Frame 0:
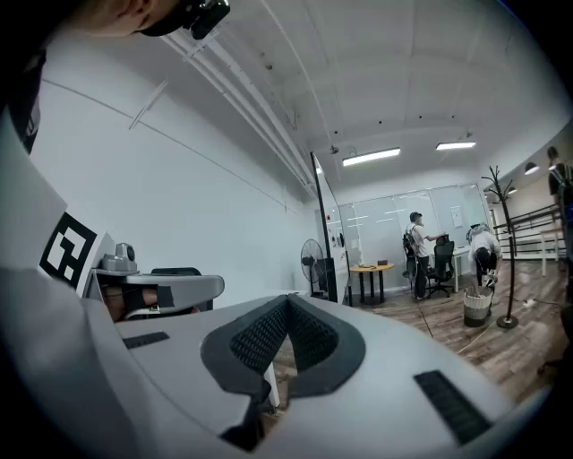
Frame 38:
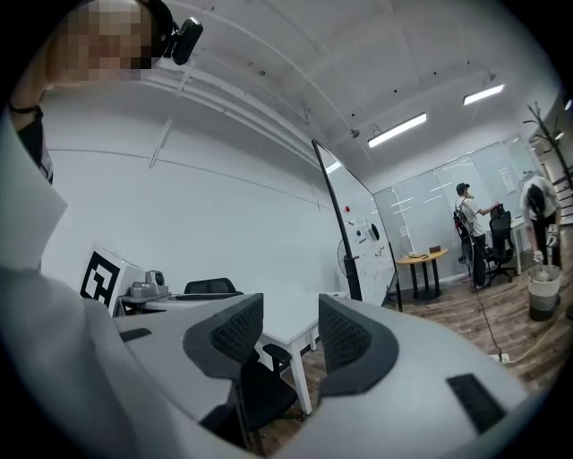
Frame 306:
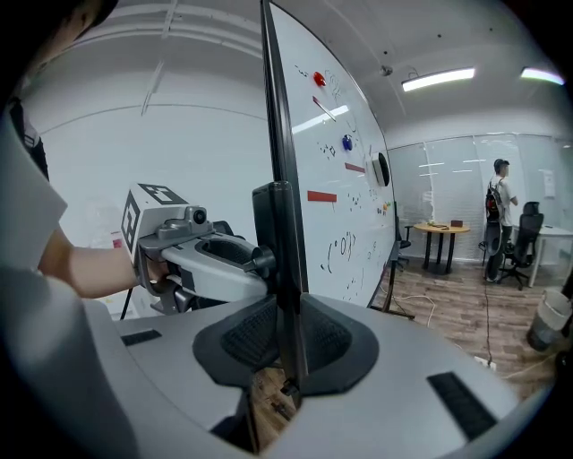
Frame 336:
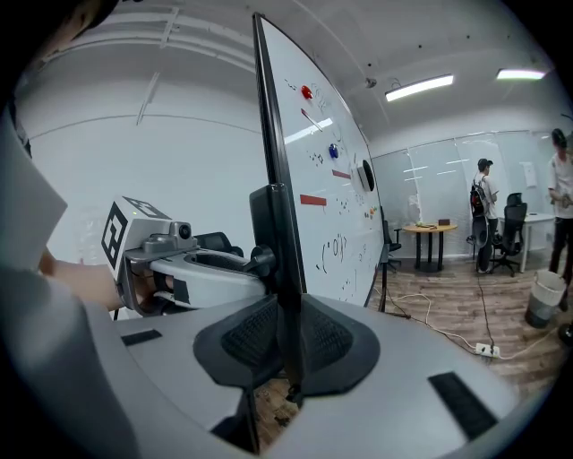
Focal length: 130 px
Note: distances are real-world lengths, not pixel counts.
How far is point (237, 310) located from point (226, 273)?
0.03 m

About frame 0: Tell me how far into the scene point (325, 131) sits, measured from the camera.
2.73 m

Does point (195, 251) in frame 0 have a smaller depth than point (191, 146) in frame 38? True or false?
true

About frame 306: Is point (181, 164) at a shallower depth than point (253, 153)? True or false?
true

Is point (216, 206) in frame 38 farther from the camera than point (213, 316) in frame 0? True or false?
true

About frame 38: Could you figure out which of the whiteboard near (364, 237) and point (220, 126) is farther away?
point (220, 126)

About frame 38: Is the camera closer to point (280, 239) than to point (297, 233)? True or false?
true

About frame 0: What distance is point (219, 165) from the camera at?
1.36 m

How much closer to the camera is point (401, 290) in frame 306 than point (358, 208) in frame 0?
1.98 m

